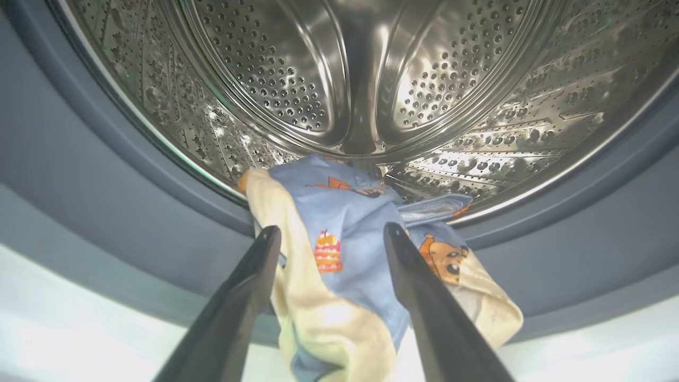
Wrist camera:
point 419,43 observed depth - 31 cm
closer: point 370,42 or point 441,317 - point 441,317
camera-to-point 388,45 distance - 30 cm
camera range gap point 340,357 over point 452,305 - 4 cm
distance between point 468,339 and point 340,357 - 7 cm
